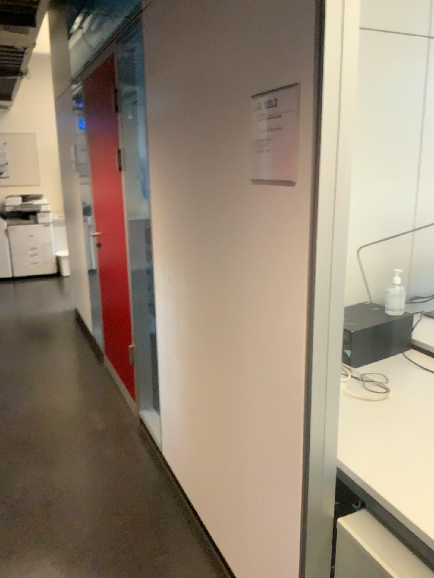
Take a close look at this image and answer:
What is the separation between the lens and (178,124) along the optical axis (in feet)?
5.67

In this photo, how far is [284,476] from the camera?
129 centimetres

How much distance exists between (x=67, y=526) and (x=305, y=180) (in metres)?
1.86

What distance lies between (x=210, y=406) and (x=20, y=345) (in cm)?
307

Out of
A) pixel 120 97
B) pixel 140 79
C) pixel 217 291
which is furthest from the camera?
pixel 120 97

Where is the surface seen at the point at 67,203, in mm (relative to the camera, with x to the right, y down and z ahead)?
(-1281, -687, 4199)

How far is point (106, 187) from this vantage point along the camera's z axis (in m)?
2.88

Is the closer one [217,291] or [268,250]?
[268,250]

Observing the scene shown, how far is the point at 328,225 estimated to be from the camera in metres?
1.09

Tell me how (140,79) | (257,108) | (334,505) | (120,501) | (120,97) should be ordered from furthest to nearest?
(120,97) > (120,501) > (140,79) > (334,505) > (257,108)

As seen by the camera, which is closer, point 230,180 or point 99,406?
point 230,180

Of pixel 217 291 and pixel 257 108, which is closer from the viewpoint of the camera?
pixel 257 108

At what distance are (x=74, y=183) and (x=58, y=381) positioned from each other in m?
1.63

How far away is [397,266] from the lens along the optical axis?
263cm

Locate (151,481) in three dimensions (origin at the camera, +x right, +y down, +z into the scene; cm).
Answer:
(-32, 99, 242)

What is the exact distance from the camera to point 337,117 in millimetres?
1048

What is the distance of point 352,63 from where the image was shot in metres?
1.05

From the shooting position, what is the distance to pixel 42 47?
3322 millimetres

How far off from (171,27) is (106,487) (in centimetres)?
205

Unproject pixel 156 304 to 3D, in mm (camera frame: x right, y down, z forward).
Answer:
(-275, 102, 2227)

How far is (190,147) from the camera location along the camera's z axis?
1656mm

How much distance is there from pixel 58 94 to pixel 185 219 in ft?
9.04

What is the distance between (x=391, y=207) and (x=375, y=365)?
1073mm
